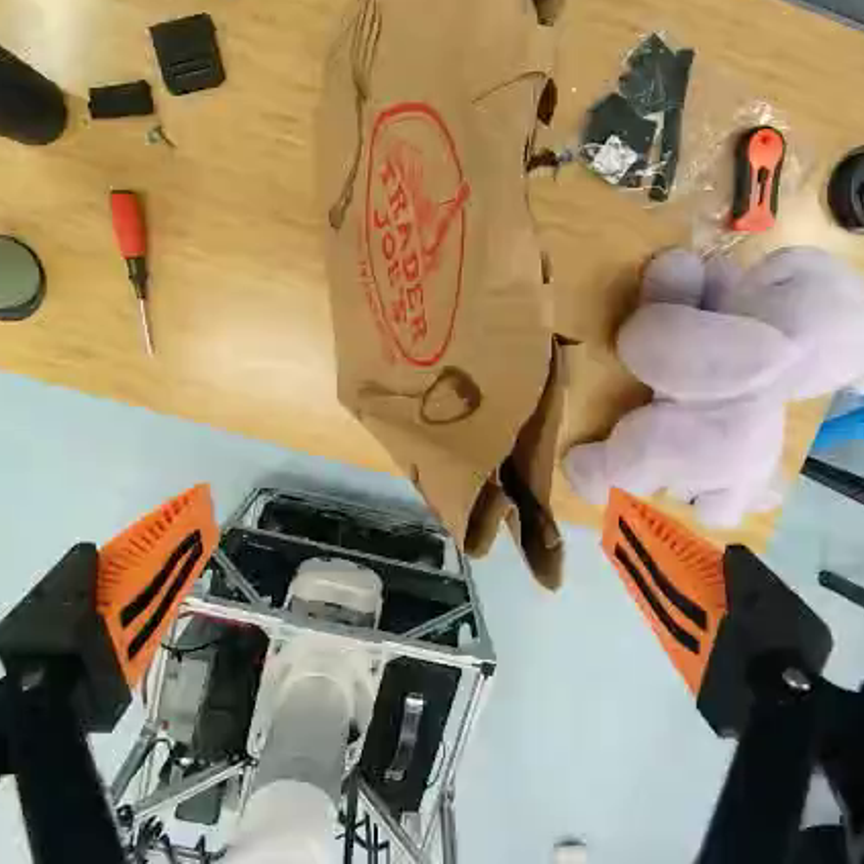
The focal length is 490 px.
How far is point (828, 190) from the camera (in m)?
0.524
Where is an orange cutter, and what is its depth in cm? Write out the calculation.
Position in the image: (758, 176)
Endpoints: (747, 234), (763, 127)
Apparent size = sqrt((763 - 747)^2 + (234 - 127)^2) = 108 px
Actual size: about 10.8 cm
Distance from the camera = focal length * actual size / apparent size = 490 * 10.8 / 108 = 49.0 cm
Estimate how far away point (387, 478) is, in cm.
134.3
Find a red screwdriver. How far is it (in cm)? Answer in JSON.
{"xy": [127, 223], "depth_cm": 50.1}
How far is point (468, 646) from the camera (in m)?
0.830
